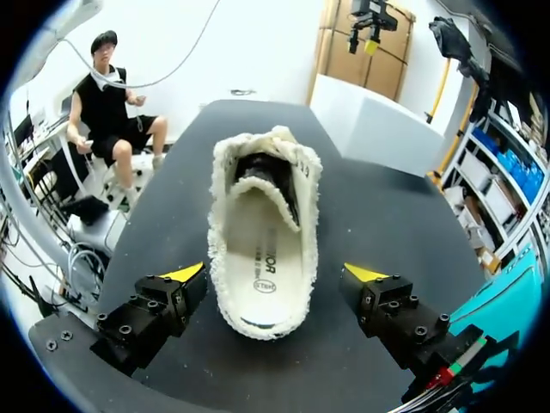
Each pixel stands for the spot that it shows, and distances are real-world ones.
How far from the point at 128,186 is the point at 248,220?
4.277 ft

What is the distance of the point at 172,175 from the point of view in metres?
0.251

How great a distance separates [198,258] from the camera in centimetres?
16.7

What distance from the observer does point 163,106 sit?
126.5 cm

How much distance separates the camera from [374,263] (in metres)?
0.188

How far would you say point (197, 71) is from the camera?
1.095 m

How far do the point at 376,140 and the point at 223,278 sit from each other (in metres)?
0.376

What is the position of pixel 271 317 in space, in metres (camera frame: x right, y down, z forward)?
(-0.003, 0.079, 0.110)

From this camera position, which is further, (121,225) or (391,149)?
(121,225)

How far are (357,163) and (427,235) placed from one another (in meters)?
0.208

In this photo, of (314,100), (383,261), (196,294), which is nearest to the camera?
(196,294)

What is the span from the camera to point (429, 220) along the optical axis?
0.855ft

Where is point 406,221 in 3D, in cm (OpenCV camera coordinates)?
(22.4, 3.0, 25.0)

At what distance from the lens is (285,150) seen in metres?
0.178

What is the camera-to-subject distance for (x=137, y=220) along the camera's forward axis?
7.17 inches

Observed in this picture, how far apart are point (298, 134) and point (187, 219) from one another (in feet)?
1.051

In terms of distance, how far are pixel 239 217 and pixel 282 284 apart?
0.236 ft

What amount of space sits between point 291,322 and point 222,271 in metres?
0.057

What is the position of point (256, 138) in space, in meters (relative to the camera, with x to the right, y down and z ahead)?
(-0.019, -0.068, 0.182)

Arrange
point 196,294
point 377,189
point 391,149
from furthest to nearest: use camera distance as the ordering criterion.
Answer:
point 391,149, point 377,189, point 196,294

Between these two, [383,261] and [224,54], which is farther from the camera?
[224,54]

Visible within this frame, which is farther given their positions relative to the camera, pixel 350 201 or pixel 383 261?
pixel 350 201

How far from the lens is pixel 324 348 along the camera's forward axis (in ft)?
0.388
